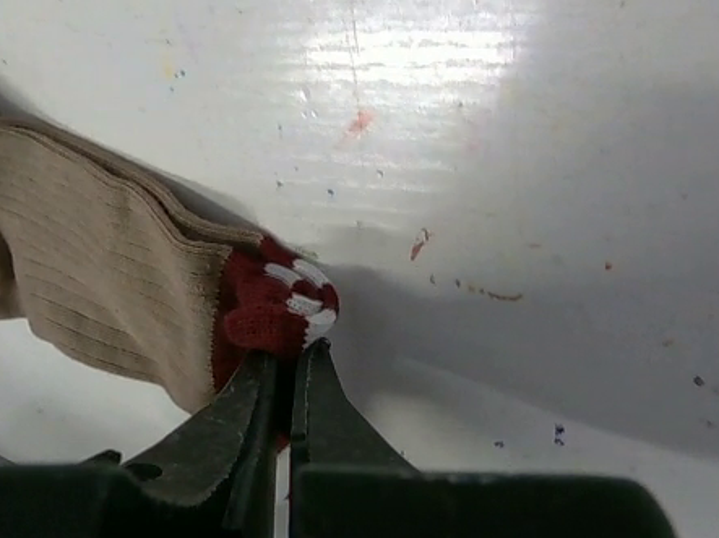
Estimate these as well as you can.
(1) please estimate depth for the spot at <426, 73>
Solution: Maybe 10.8 centimeters.
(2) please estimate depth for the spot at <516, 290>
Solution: Maybe 12.4 centimeters.
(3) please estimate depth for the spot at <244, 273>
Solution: Maybe 14.7 centimeters.
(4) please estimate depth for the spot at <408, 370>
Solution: Maybe 15.3 centimeters.
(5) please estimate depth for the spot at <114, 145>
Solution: Maybe 15.9 centimeters.
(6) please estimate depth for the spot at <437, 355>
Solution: Maybe 14.5 centimeters.
